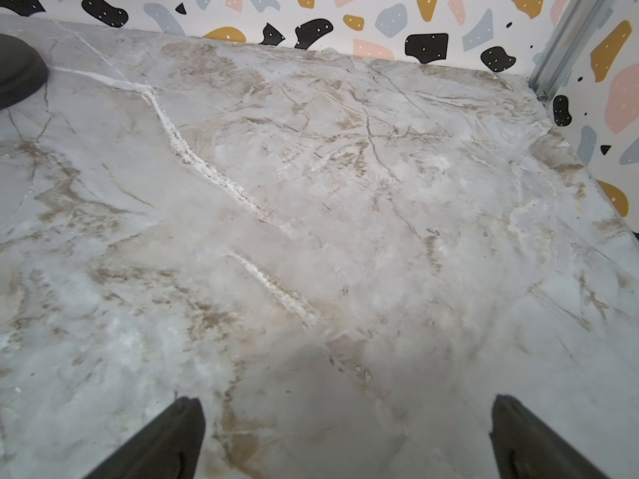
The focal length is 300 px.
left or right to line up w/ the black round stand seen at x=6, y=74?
Hmm, left.

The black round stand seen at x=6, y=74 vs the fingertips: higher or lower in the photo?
In the photo, the black round stand seen at x=6, y=74 appears higher than the fingertips.

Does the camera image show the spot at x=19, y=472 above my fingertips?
No.

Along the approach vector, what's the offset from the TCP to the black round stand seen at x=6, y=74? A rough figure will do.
That'd be 0.21 m.

